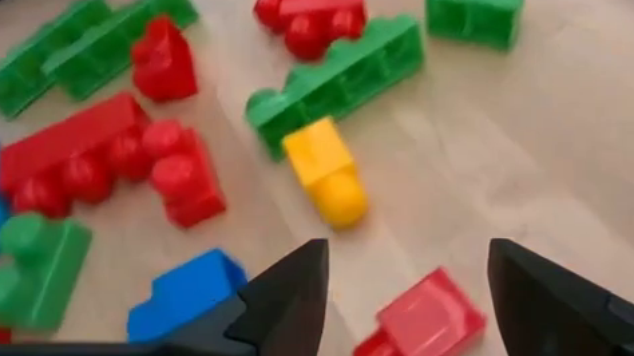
(1) Estimate the distance between the fingertips and the small red block near <419, 329>. Measure in inches. Use a full sentence.
Solution: Distance from the claw tips to the small red block near <419, 329> is estimated at 3.4 inches.
(2) left or right of the gripper, the yellow block near <327, 170>? Use a full sentence.
Solution: With respect to the fingers, the yellow block near <327, 170> is located on the left.
(3) would 3 inches of forward travel leave the gripper short of the yellow block near <327, 170>
(Y/N)
Solution: Y
